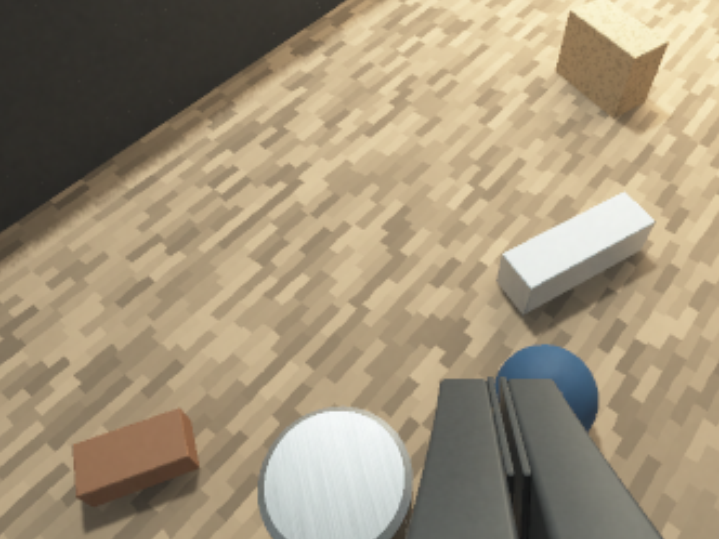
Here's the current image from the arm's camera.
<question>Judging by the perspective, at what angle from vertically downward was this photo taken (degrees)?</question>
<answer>34°</answer>
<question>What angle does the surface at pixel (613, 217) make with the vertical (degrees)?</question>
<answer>90°</answer>
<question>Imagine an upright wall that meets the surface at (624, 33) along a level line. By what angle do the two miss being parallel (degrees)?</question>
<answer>89°</answer>
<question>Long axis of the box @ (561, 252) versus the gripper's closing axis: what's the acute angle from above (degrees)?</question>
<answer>31°</answer>
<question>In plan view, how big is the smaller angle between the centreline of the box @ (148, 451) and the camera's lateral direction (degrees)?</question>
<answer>19°</answer>
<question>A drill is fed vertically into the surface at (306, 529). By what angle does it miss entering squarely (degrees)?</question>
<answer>0°</answer>
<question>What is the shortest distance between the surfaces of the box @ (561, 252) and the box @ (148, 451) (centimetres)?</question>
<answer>24.4 cm</answer>
